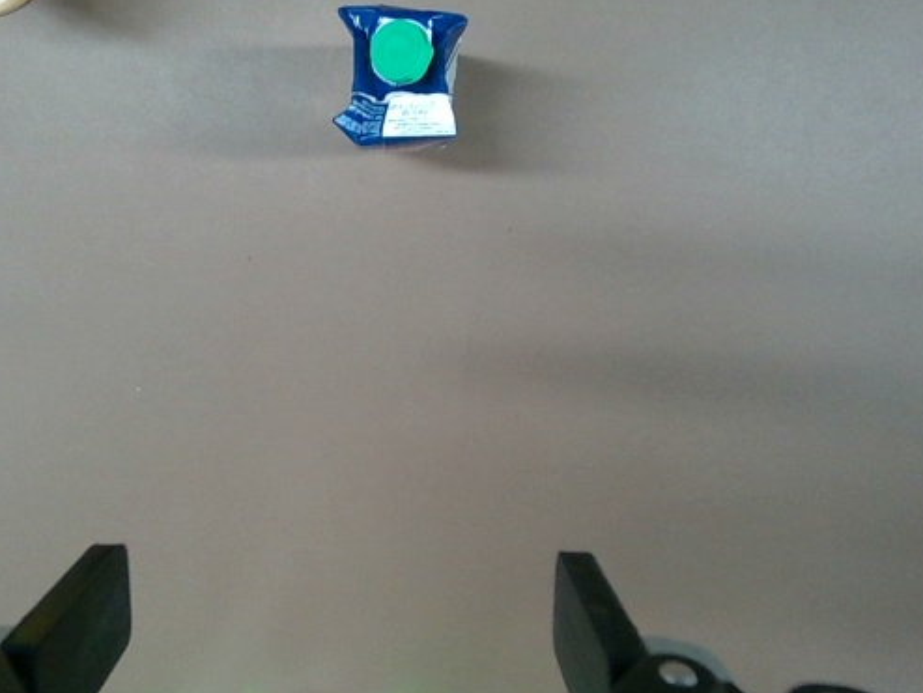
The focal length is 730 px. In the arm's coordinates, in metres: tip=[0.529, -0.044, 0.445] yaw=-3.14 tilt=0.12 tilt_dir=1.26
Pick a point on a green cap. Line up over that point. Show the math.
Green cap: at (402, 47)
Where the gripper would land: (396, 285)
Error right in the image ≈ 0.011 m
Error up in the image ≈ 0.155 m
Image right, in the arm's axes = (cos(yaw), sin(yaw)) = (cos(-3.14), sin(-3.14)) = (-1.000, -0.002)
Image up, in the arm's axes = (-sin(yaw), cos(yaw)) = (0.002, -1.000)
Move = error right * image right + error up * image up = 0.011 * (-1.000, -0.002) + 0.155 * (0.002, -1.000) = (-0.011, -0.155) m
Target = tip + move = (0.529, -0.044) + (-0.011, -0.155) = (0.518, -0.199) m
Distance to move = sqrt((-0.011)^2 + (-0.155)^2) = 0.155 m
Lined up already (within 0.02 m)? 0.155 >= 0.02, so no
